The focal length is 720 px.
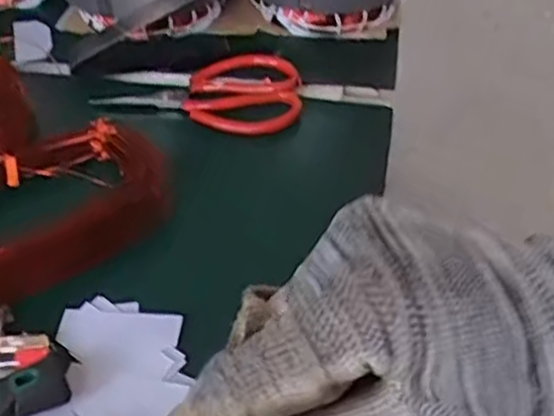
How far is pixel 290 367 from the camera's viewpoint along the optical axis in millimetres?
180

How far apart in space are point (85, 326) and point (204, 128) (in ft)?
0.602

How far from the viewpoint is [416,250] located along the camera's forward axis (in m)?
0.195

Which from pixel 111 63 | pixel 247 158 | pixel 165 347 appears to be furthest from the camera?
pixel 111 63

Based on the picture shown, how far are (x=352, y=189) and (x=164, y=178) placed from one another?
135 mm

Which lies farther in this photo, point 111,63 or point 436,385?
point 111,63

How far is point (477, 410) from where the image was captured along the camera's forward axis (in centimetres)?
18.9

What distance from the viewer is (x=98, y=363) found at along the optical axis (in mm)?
396

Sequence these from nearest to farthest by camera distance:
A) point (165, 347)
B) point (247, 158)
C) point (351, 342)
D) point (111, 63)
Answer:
point (351, 342) < point (165, 347) < point (247, 158) < point (111, 63)

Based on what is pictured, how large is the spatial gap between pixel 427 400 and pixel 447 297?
0.091ft

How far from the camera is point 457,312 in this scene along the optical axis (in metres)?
0.184

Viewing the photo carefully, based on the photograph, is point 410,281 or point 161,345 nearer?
point 410,281

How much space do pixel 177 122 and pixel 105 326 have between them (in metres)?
0.186

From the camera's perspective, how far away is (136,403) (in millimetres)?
381

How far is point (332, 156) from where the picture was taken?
20.33 inches

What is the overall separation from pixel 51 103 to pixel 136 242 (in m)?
0.177

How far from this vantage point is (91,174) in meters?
0.483

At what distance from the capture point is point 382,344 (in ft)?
0.587

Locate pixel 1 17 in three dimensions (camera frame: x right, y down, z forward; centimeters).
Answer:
(-24.4, -16.9, 63.6)

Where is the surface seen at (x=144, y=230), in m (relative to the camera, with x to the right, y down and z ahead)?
(-0.084, 0.014, 0.453)

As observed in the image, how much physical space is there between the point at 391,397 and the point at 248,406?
0.040 m

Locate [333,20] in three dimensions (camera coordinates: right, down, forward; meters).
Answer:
(0.046, -0.153, 0.590)

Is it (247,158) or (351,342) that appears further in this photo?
(247,158)
